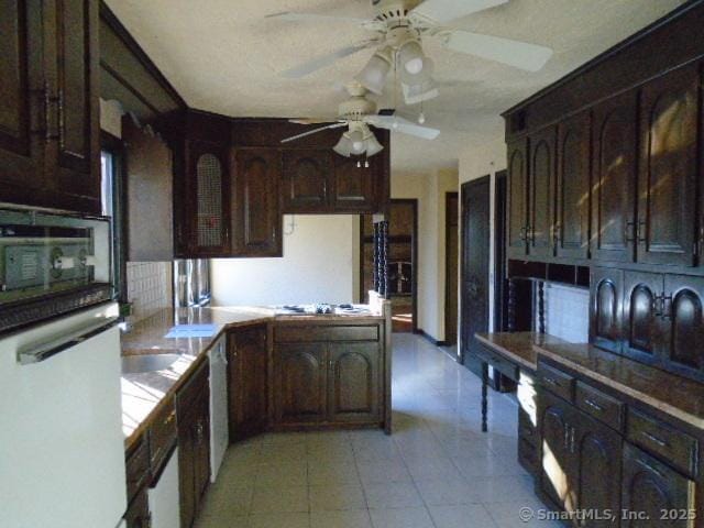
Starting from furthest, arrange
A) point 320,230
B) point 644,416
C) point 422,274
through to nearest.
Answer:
1. point 422,274
2. point 320,230
3. point 644,416

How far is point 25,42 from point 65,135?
21 cm

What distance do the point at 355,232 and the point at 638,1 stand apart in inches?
195

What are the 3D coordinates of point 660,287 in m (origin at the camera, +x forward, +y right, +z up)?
(2.26, 1.37, -0.11)

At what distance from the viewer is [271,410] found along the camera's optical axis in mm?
3807

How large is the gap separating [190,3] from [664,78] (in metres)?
2.00

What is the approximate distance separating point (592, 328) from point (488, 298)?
91.2 inches

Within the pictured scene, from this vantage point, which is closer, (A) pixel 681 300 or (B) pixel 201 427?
(A) pixel 681 300

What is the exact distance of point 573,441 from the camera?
2.37m

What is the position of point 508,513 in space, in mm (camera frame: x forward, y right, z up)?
(2719, 840, -1336)

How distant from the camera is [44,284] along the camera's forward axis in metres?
0.95

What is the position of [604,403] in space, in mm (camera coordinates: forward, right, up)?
(2123, 1057, -583)

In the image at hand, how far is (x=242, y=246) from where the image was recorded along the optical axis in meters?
3.96

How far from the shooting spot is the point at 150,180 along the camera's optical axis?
333cm

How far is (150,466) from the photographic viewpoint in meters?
1.75

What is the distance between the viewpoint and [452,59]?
2.63 m

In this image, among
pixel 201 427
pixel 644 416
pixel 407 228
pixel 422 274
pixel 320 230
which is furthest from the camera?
pixel 407 228

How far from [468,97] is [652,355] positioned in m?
1.95

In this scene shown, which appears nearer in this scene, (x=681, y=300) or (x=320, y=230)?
(x=681, y=300)

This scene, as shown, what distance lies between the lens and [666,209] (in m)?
2.18

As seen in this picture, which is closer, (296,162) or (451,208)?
(296,162)

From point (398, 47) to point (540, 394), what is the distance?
6.31 feet

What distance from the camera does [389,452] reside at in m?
3.51
